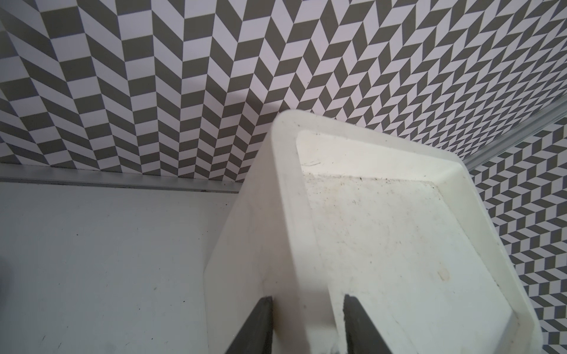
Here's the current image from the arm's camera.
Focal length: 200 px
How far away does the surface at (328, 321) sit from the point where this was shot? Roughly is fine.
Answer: ~3 in
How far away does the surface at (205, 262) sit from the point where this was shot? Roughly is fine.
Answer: ~12 in
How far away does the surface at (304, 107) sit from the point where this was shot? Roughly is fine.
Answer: ~12 in
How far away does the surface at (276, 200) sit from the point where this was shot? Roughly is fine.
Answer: ~4 in
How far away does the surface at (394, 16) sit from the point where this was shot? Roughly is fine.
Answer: ~9 in
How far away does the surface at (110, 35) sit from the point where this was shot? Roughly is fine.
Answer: ~7 in
